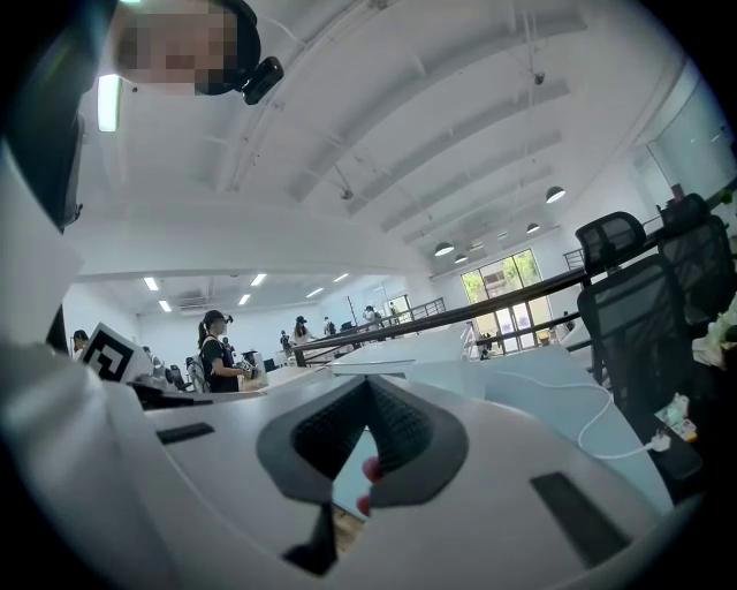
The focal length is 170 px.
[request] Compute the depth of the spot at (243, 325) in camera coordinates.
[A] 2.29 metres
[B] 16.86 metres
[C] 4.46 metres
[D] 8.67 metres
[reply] [C] 4.46 metres
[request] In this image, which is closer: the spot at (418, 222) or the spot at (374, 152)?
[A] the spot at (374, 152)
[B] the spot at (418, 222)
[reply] [A] the spot at (374, 152)
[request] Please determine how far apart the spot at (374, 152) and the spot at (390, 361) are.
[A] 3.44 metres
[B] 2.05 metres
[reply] [A] 3.44 metres
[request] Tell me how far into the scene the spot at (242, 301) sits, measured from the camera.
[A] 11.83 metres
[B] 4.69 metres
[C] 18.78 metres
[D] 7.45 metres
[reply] [B] 4.69 metres
